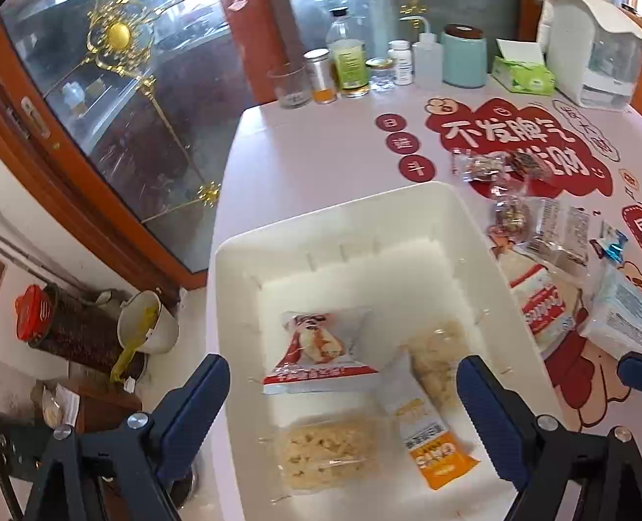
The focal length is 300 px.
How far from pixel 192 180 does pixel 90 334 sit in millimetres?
721

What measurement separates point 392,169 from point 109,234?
0.98 m

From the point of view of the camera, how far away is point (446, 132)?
1.487 ft

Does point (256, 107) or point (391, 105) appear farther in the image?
point (256, 107)

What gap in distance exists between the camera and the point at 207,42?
513 mm

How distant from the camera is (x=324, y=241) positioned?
32.1 cm

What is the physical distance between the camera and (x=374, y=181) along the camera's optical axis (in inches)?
16.39

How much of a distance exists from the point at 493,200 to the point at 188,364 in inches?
47.39

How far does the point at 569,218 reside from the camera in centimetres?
27.0

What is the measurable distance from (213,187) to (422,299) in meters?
0.78

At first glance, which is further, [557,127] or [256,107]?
[256,107]

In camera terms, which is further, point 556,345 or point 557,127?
point 557,127

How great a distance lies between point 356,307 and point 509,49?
2.216 ft

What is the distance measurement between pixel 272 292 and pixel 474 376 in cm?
28.1

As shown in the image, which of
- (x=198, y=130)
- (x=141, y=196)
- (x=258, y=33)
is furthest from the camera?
(x=141, y=196)

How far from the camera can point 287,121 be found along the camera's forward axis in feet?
1.84

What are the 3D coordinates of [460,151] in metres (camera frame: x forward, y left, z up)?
(0.422, -0.218, 0.175)

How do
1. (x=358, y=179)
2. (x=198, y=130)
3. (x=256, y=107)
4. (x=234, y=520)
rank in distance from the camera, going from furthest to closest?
(x=198, y=130) > (x=256, y=107) > (x=358, y=179) > (x=234, y=520)

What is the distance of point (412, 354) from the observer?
25.3 centimetres

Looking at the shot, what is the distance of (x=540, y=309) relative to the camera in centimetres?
23.7

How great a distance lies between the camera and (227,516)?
8.42 inches

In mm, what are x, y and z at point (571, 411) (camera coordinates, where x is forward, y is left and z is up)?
(200, -256, -153)

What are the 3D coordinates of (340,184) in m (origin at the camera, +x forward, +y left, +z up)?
(0.426, -0.027, 0.110)
